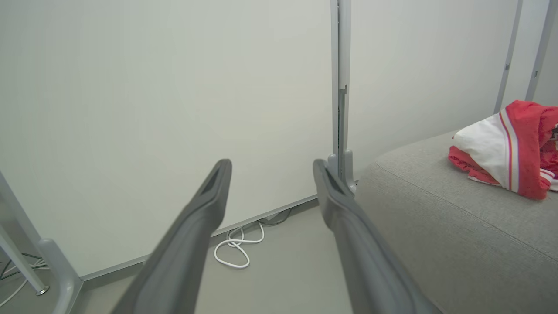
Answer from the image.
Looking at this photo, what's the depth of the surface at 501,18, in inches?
38.2 inches

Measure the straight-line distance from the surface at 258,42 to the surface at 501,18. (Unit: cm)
124.8 centimeters

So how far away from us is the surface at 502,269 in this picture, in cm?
29.6 centimeters

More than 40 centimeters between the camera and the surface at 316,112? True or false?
True

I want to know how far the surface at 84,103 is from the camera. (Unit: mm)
497 millimeters

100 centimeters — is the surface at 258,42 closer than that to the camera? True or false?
True

